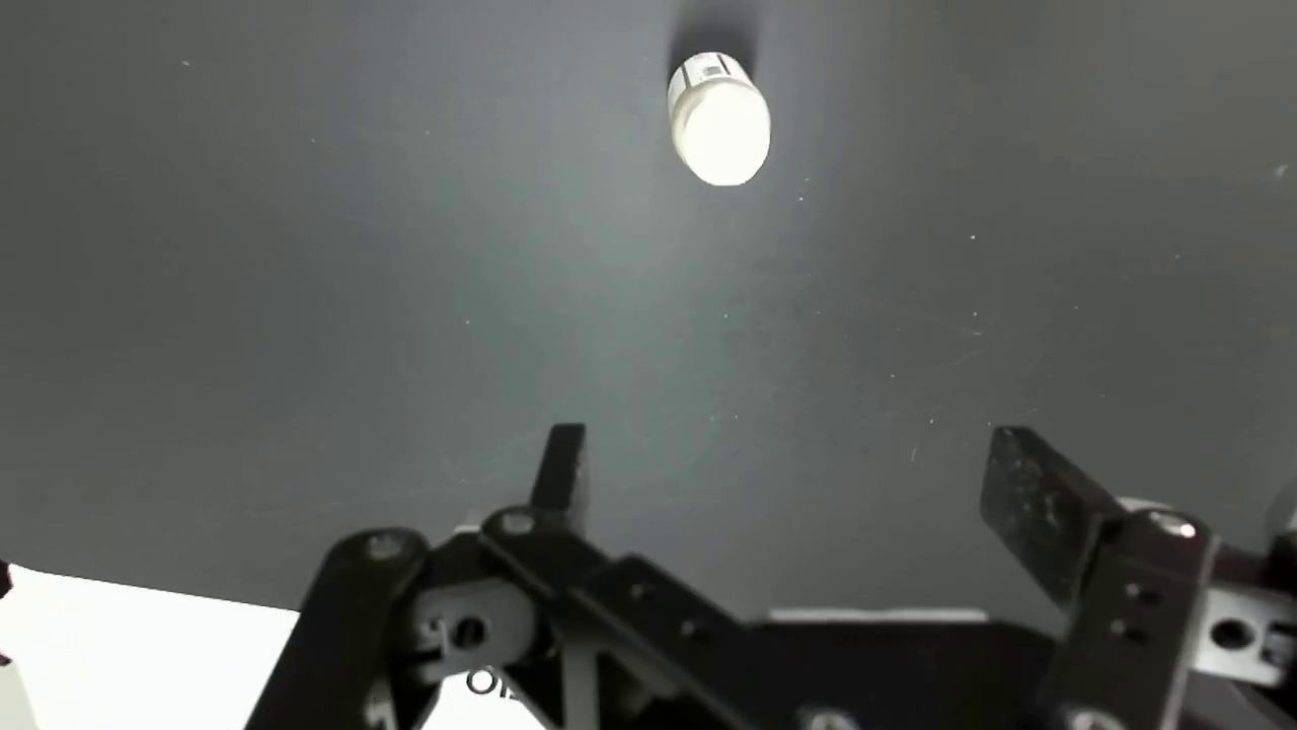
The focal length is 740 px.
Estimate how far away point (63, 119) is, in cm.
44.8
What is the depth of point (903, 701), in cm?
8.3
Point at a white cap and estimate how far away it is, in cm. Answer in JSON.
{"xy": [722, 113], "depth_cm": 35.0}
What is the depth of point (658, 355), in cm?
54.3
